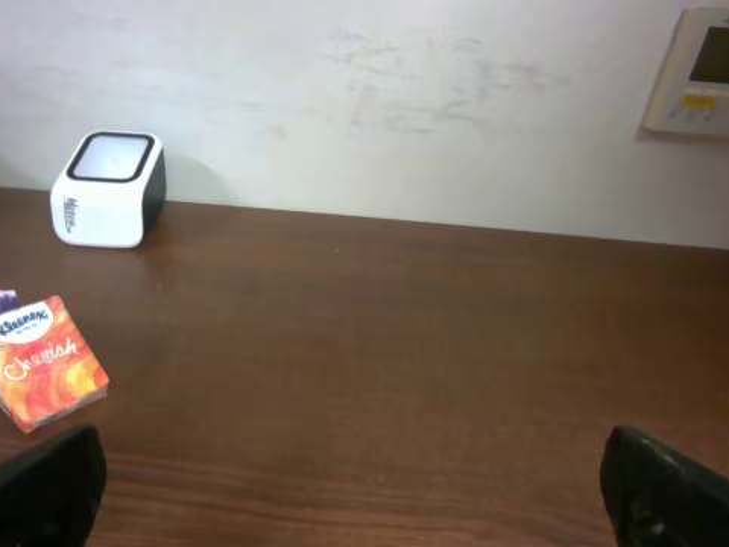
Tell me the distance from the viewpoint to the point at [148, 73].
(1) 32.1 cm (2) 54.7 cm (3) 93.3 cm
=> (2) 54.7 cm
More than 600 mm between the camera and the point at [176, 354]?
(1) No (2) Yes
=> (1) No
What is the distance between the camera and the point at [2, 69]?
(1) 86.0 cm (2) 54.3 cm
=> (2) 54.3 cm
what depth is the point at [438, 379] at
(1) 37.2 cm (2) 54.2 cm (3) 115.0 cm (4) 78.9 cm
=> (1) 37.2 cm
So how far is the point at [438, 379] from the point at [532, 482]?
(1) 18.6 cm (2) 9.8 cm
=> (2) 9.8 cm
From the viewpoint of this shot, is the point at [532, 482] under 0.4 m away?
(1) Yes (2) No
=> (1) Yes
